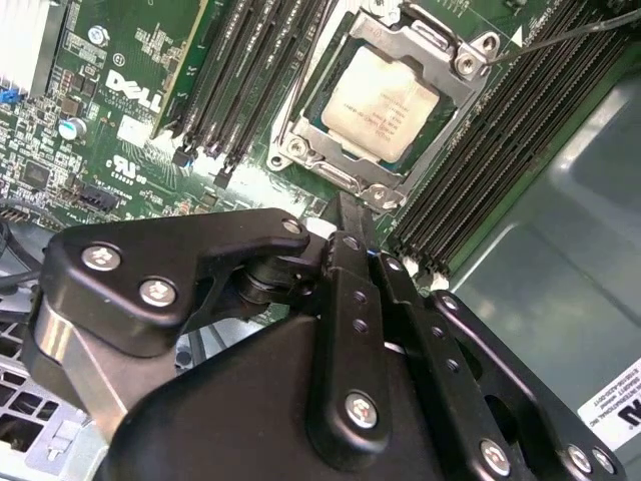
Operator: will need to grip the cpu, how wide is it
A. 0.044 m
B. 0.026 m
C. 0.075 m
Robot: A. 0.044 m
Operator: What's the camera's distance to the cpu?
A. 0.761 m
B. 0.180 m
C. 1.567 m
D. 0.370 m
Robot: B. 0.180 m
